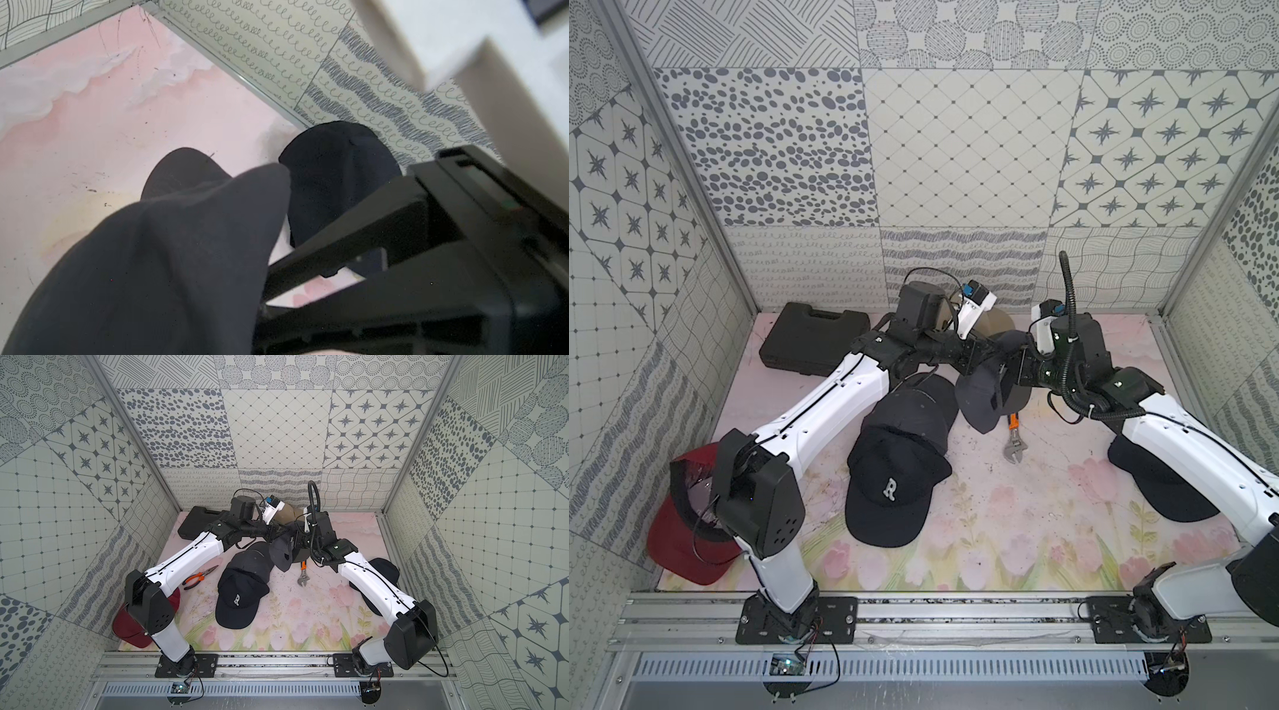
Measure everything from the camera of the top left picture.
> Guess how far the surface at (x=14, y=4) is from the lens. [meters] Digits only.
0.437
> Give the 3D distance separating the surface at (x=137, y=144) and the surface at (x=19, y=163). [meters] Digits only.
0.133
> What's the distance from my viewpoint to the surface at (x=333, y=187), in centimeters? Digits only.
46.7
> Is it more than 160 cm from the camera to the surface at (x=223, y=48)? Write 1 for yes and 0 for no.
0
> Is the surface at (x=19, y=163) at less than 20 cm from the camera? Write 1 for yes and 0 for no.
0
